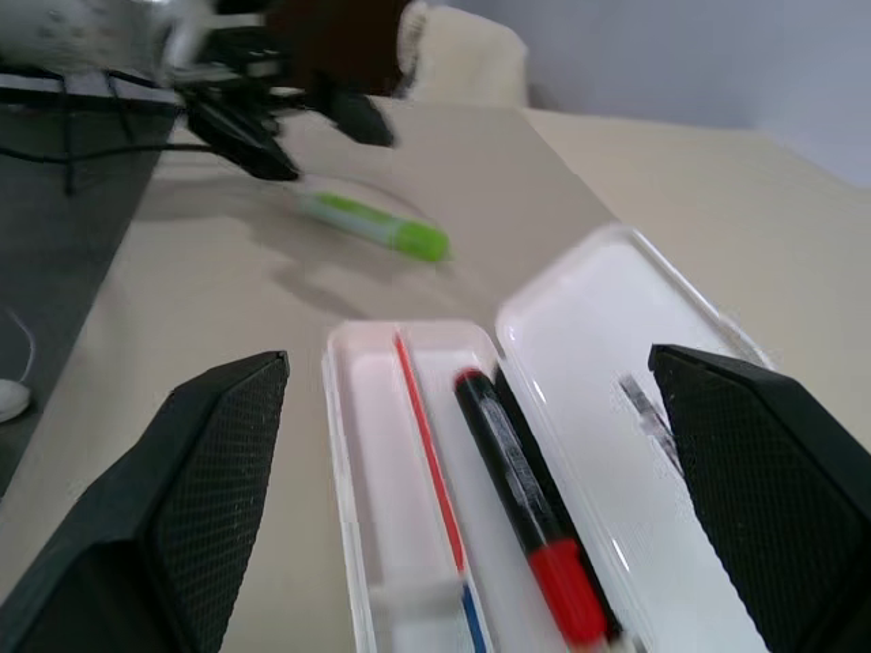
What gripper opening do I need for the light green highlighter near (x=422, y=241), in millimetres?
24 mm
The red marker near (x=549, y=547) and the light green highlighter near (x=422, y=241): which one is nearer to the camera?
The red marker
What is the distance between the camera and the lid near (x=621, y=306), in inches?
9.9 in
